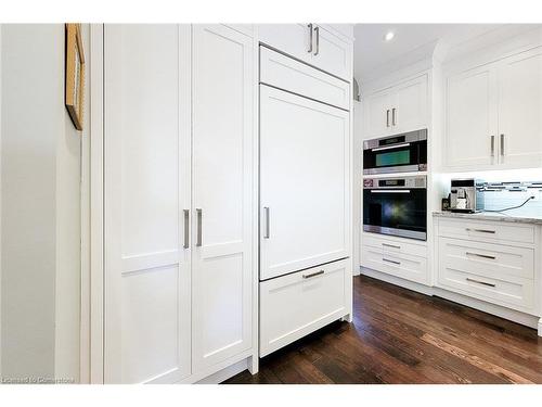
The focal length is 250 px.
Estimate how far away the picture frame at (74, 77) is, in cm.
67.0
